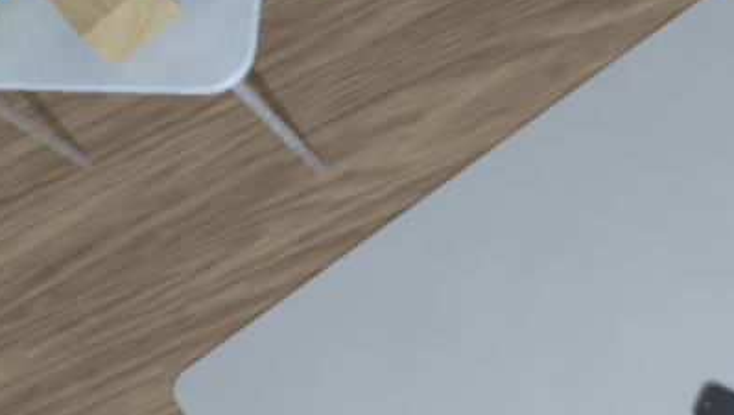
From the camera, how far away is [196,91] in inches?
28.87

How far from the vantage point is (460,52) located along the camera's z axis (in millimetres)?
931

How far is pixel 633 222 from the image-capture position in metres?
0.882

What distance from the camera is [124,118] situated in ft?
3.179

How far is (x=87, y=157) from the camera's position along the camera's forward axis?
3.151ft

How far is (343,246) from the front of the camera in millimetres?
919

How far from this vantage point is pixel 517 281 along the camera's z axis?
2.918 feet

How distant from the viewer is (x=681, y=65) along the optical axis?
35.31 inches
